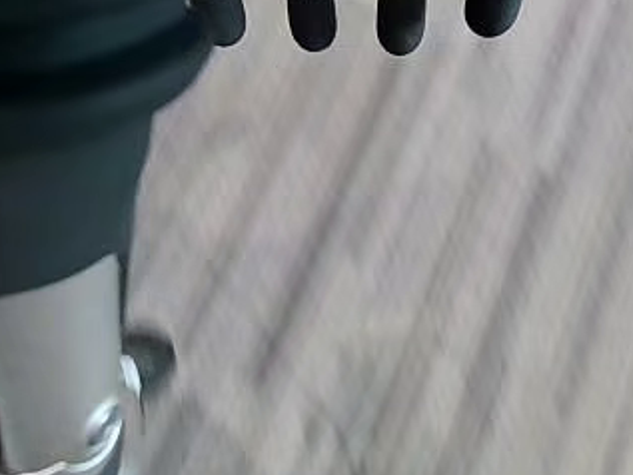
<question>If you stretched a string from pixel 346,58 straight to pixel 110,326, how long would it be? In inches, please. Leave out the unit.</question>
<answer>22.0</answer>
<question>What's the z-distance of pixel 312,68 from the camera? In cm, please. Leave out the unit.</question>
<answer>59.6</answer>
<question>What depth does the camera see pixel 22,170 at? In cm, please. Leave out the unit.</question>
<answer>5.6</answer>
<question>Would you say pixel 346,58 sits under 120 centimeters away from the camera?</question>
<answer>Yep.</answer>
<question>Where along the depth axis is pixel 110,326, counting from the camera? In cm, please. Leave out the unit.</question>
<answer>7.7</answer>
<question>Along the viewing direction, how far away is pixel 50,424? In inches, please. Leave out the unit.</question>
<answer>3.1</answer>
